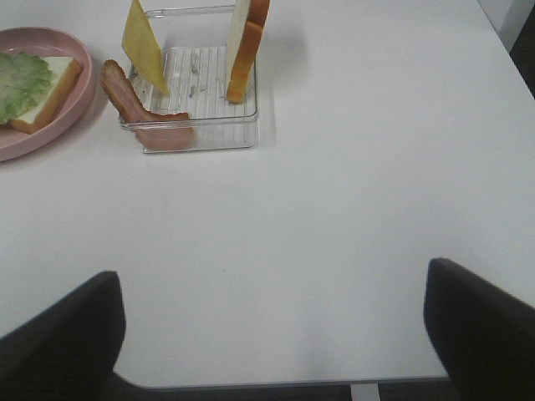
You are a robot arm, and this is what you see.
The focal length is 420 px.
- For a grab at the centre of this view, which way should the robot correct to get the bacon @ (118, 88), left or right?
- left
- If the top slice @ (249, 16) were shoved sideways into the bacon @ (118, 88), which side of the top slice @ (249, 16) would take the hit, left or right, as the camera sees it?
- left
